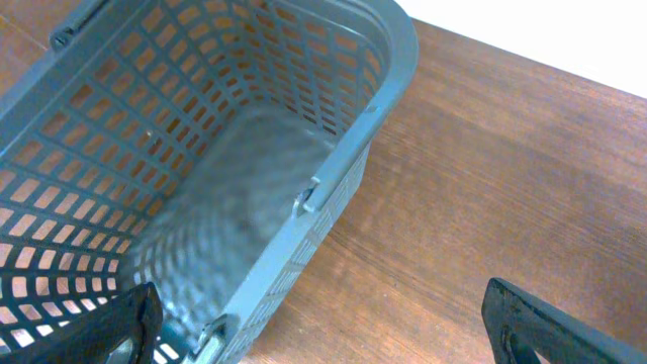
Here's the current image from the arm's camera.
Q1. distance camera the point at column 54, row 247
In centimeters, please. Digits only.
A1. 37.1

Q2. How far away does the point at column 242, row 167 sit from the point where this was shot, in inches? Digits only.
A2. 19.8

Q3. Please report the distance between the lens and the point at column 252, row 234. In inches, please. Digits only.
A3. 18.6

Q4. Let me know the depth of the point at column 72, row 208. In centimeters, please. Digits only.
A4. 37.1

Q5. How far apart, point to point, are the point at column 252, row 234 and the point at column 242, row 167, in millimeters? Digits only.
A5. 105

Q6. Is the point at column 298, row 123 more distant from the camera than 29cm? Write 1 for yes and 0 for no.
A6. 1

